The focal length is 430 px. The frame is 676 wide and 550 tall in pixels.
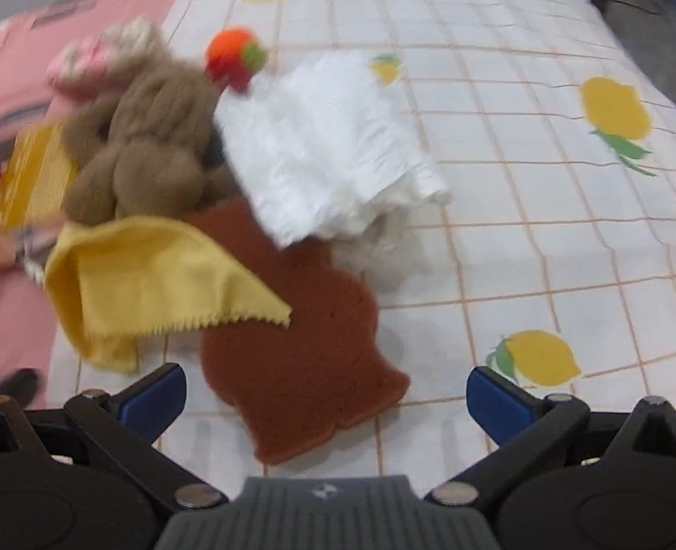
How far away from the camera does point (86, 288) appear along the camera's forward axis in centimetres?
17.2

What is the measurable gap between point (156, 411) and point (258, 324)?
6.6cm

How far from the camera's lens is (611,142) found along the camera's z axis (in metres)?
0.264

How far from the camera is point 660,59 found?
3.690 feet

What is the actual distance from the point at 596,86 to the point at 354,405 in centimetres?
32.8

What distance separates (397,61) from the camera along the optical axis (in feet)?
1.000

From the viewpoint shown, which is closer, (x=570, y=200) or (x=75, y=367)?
(x=75, y=367)

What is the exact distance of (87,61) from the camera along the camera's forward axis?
219 mm

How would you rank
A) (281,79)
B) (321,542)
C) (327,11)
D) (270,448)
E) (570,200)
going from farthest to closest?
(327,11) > (570,200) > (281,79) > (270,448) > (321,542)

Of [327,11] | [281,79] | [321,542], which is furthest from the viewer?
[327,11]

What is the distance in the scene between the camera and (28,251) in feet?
0.680

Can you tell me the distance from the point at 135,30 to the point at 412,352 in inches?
9.76

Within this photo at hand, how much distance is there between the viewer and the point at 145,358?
0.638ft

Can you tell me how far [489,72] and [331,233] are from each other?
227mm

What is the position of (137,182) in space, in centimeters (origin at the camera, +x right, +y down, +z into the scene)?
(-9.0, -4.1, 17.9)

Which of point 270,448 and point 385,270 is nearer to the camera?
point 270,448

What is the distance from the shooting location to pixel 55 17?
383 millimetres

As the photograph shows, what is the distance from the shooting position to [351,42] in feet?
1.040

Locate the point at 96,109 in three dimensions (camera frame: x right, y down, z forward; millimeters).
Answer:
(-154, -105, 234)

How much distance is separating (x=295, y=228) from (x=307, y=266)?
0.017 metres

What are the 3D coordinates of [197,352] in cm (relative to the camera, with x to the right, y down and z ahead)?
(-6.6, 3.7, 19.7)

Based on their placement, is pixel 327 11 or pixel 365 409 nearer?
pixel 365 409

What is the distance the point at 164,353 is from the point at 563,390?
0.626 ft
